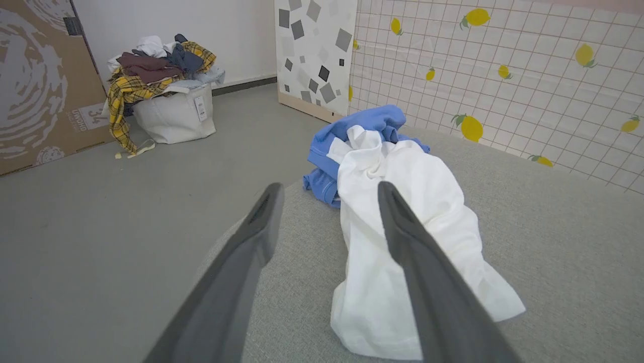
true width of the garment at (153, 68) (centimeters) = 10.5
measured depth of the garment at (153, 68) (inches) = 39.0
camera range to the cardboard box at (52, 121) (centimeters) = 101.2
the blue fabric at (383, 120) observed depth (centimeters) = 38.0
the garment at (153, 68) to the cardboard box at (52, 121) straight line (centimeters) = 51.7
